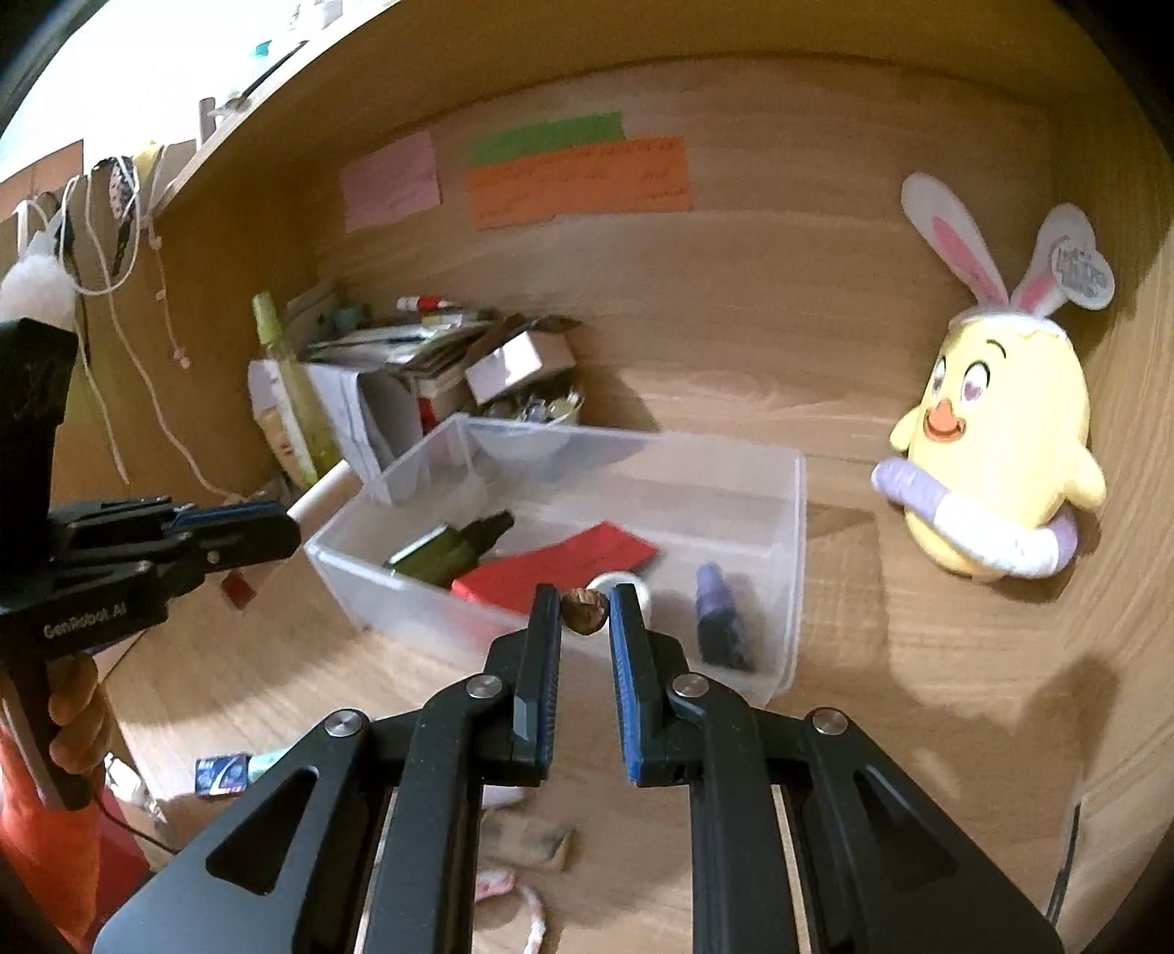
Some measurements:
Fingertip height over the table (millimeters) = 113
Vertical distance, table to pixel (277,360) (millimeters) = 156
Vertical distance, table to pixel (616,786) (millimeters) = 0
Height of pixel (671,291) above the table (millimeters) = 142
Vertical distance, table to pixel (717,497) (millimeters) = 35
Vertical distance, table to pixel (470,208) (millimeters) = 237
